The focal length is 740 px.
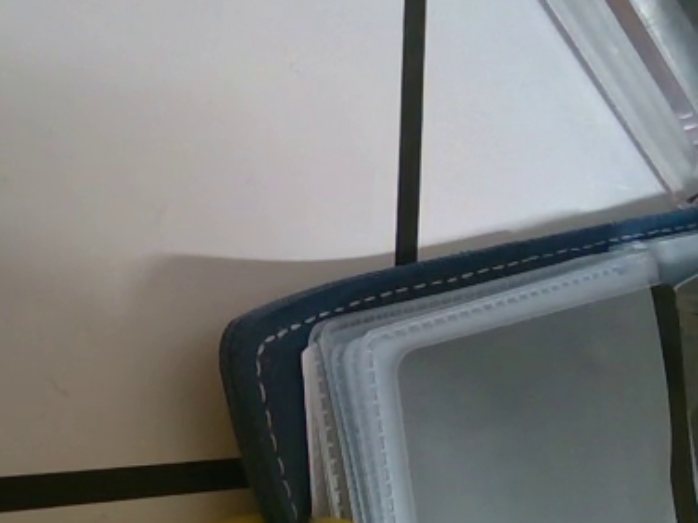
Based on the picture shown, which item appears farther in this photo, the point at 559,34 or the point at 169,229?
the point at 559,34

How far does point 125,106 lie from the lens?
8.5 cm

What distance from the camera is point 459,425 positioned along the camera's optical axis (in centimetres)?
9.8

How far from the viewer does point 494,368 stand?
4.04 inches

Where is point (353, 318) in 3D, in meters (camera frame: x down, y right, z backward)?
(0.007, 0.000, -0.092)

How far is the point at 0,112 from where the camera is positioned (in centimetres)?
7.7

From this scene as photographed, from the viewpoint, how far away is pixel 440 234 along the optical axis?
0.111 meters

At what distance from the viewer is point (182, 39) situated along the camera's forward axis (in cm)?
8.9

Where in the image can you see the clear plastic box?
[617, 10]

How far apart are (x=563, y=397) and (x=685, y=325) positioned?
30 mm

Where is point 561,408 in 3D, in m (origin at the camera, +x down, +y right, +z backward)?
(0.021, 0.030, -0.108)

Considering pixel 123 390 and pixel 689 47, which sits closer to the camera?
pixel 123 390

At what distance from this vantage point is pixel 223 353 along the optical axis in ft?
0.274

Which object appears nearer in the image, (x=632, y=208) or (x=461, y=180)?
(x=461, y=180)

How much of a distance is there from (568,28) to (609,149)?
22mm

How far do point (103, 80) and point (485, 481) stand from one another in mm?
71

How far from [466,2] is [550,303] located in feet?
0.153

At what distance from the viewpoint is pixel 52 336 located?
80mm
